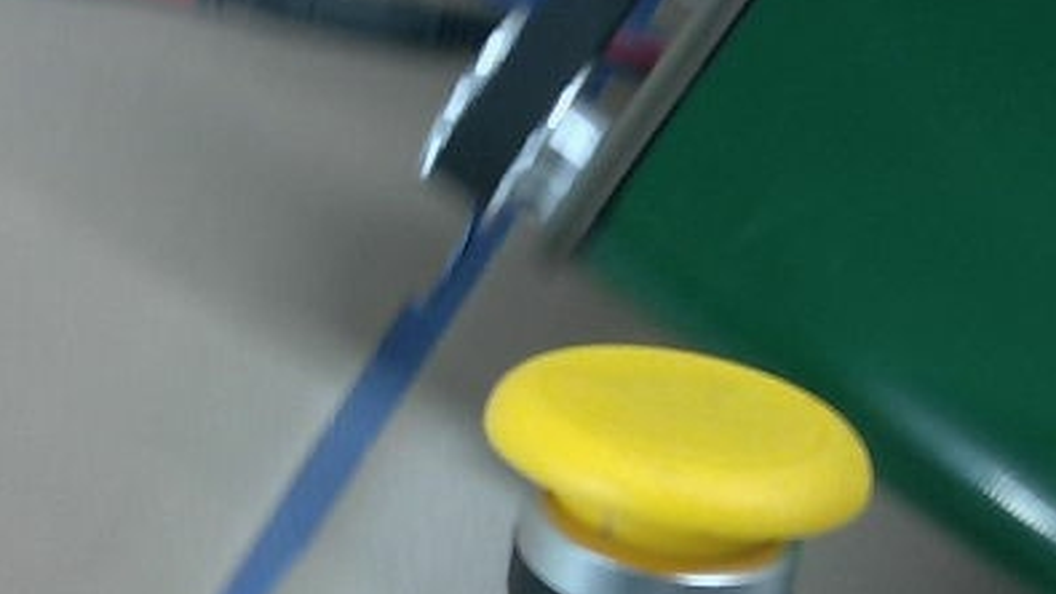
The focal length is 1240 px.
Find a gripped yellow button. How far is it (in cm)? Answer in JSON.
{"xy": [680, 456], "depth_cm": 12.8}
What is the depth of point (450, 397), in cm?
26.3
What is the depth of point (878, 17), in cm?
18.1
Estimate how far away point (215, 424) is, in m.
0.266
